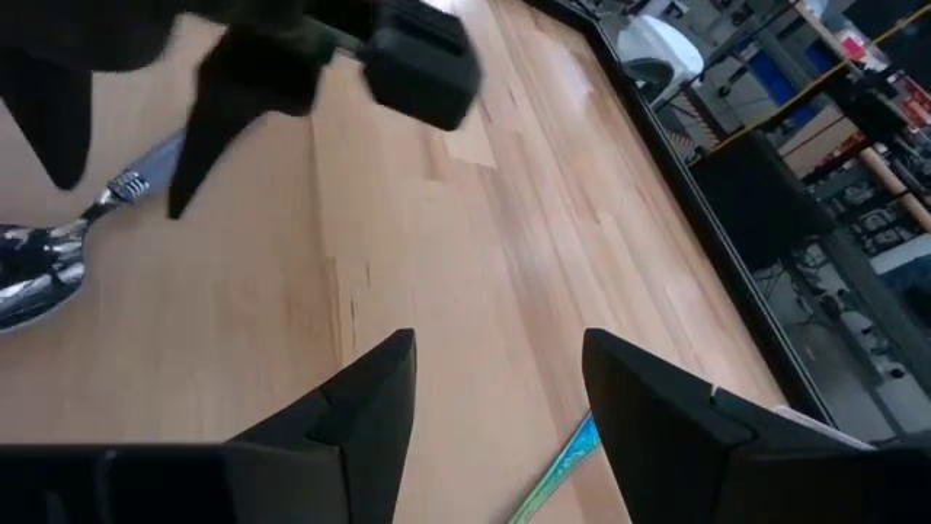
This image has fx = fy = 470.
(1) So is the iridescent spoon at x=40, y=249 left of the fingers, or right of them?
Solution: Left
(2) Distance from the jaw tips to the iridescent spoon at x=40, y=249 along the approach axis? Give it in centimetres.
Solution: 5.3cm
